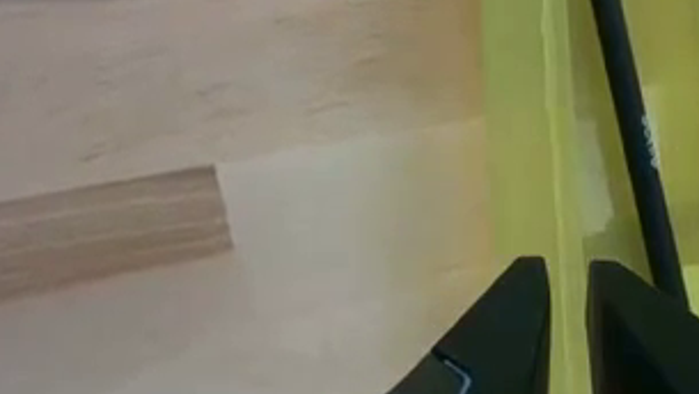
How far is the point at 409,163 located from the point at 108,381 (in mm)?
91

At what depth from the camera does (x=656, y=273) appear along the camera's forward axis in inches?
8.87

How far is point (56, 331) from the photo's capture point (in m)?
0.180

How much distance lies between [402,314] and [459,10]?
93 mm

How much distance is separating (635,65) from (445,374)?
20.5 centimetres

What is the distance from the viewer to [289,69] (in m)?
0.203

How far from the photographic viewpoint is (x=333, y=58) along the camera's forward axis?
0.681 feet

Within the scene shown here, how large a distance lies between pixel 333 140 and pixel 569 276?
0.238 feet

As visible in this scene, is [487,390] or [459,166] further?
[459,166]

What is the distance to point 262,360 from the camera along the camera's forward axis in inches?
7.66

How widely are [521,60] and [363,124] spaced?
47mm

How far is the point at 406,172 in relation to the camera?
0.695ft

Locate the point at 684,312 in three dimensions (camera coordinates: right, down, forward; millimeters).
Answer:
(38, 13, 80)

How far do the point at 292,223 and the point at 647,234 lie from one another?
11.2 cm

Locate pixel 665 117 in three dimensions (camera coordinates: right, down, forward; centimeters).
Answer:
(11.1, -2.8, 24.6)

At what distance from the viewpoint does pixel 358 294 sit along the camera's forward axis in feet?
0.670

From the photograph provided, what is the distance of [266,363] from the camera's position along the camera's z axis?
195 millimetres

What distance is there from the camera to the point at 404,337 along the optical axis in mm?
208

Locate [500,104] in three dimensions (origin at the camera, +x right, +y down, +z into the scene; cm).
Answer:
(4.3, -2.6, 20.7)

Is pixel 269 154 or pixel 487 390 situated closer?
pixel 487 390

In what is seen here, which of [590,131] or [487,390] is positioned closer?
[487,390]
